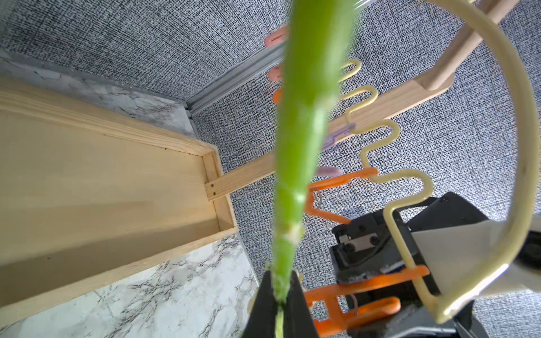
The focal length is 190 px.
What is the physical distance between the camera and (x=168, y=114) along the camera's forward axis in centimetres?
47.2

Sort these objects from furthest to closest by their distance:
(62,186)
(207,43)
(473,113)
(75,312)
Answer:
(473,113) > (207,43) > (62,186) > (75,312)

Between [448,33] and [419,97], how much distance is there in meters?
0.24

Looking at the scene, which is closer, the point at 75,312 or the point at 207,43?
the point at 75,312

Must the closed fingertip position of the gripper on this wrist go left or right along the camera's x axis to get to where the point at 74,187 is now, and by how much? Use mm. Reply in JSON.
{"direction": "left", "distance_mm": 277}

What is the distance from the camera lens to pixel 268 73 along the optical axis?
53.9 centimetres

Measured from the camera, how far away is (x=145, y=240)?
0.32 meters

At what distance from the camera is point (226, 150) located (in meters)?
0.61

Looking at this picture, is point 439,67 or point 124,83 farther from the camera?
point 124,83

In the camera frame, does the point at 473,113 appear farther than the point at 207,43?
Yes

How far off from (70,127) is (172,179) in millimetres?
173

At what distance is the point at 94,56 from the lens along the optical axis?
0.32 metres

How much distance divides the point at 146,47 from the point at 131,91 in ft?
0.32

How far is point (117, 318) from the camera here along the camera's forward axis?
0.26 m

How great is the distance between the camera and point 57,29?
26.8 cm

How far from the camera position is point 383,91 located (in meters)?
0.49

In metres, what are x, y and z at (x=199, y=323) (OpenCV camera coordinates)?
(-0.147, 0.269, 0.359)

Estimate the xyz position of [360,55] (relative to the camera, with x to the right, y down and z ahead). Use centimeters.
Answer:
(22.1, -28.5, 49.4)

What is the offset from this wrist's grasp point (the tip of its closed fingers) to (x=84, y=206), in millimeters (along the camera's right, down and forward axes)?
(-266, -6, 166)

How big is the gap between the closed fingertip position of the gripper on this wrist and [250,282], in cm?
51.2

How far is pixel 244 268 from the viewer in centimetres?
53.6

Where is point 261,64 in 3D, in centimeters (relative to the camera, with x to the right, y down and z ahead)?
(-4.1, -28.2, 52.6)

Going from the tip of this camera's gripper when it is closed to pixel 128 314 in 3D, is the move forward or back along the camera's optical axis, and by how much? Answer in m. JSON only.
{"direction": "forward", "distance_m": 0.172}

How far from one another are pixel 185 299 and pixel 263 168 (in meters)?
0.28

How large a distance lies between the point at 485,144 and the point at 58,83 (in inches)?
33.45

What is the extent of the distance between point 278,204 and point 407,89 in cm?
42.1

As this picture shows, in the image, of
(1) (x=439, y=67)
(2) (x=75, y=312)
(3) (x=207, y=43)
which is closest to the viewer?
(2) (x=75, y=312)
